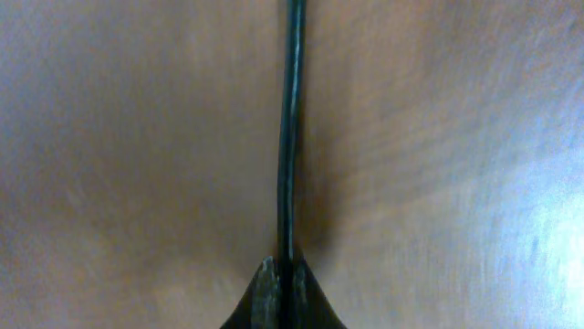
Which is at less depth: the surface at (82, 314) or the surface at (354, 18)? The surface at (354, 18).
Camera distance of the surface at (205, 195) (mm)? 103 millimeters from the camera.
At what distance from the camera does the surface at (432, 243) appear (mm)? It's 83 millimeters away.
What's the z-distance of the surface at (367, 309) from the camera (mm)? That's 96 millimeters.
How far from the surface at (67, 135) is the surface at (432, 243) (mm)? About 136 millimeters apart.
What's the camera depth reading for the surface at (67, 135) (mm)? Its depth is about 115 millimeters.
